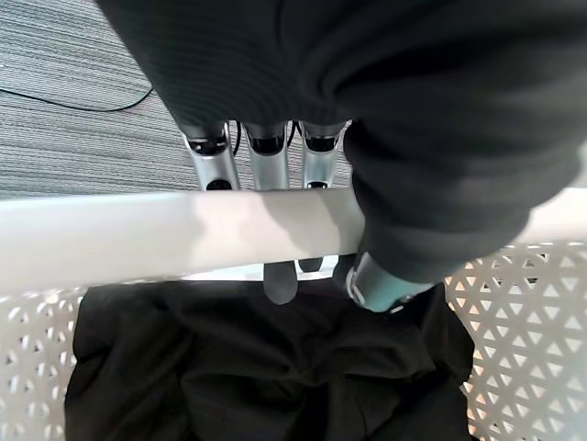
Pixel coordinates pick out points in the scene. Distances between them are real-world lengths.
The estimated distance from the spot at pixel <312, 118> to the spot at pixel <7, 186> is 709mm.
Between the spot at pixel <334, 280> and the spot at pixel <67, 110>, the one lying at greater depth is the spot at pixel <67, 110>.
From the lens, the spot at pixel <276, 253> is about 103mm away.
Looking at the spot at pixel <312, 118> and the spot at pixel <66, 331>, the one further back is the spot at pixel <66, 331>.
Comparing the spot at pixel <61, 381> and the spot at pixel <7, 186>, the smaller distance from the camera belongs to the spot at pixel <61, 381>.
distance from the spot at pixel <61, 381> to the spot at pixel <276, 253> is roughly 179mm
